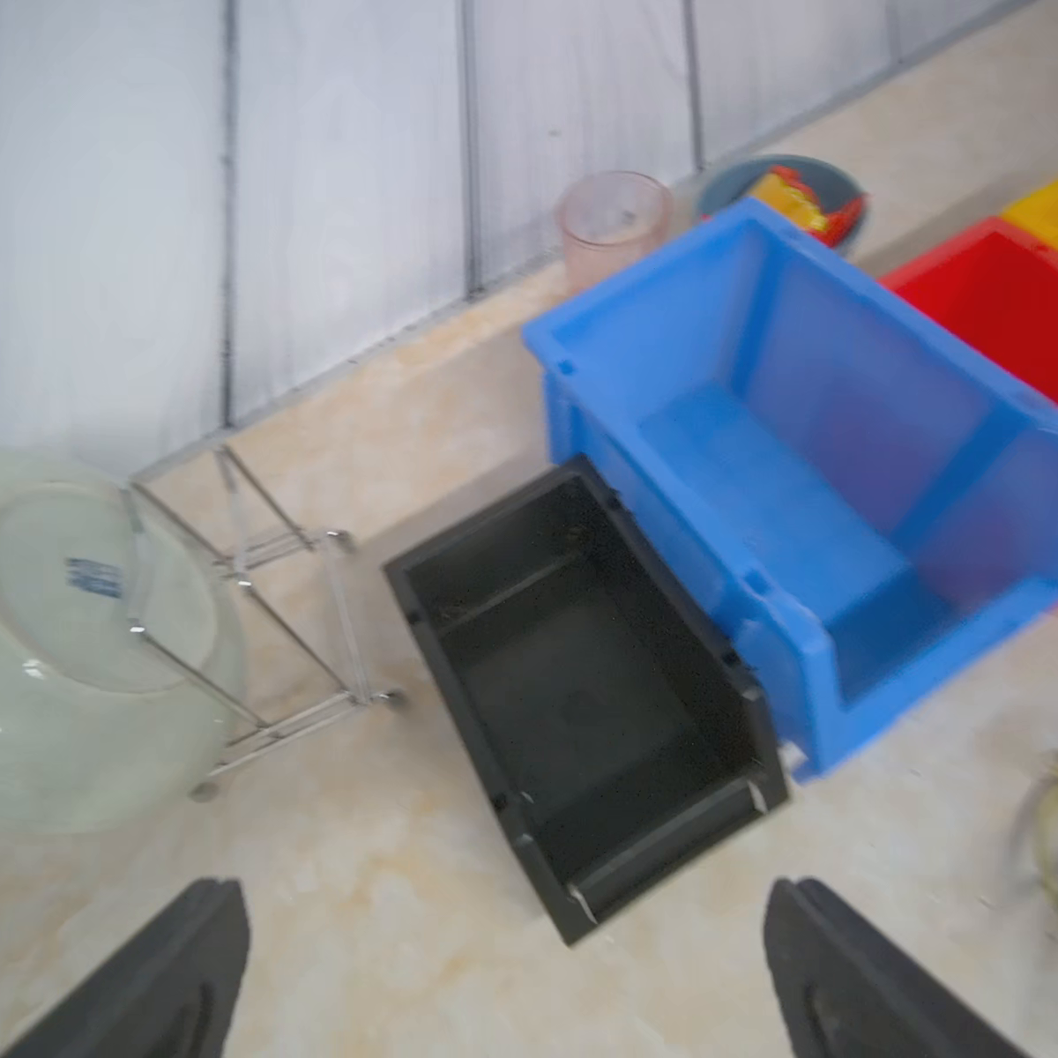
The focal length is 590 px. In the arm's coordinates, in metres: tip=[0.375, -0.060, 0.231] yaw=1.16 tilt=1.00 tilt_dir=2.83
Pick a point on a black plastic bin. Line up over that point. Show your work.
Black plastic bin: pixel (604, 699)
Where the gripper would land: (550, 914)
Error right in the image ≈ 0.032 m
Error up in the image ≈ 0.095 m
Image right, in the arm's axes = (cos(yaw), sin(yaw)) = (cos(1.16), sin(1.16)) = (0.399, 0.917)
Image up, in the arm's axes = (-sin(yaw), cos(yaw)) = (-0.917, 0.399)
Move = error right * image right + error up * image up = 0.032 * (0.399, 0.917) + 0.095 * (-0.917, 0.399) = (-0.074, 0.067) m
Target = tip + move = (0.375, -0.060) + (-0.074, 0.067) = (0.301, 0.007) m
Length of the move = sqrt((-0.074)^2 + 0.067^2) = 0.100 m
Already lined up (within 0.02 m)? 0.100 >= 0.02, so no
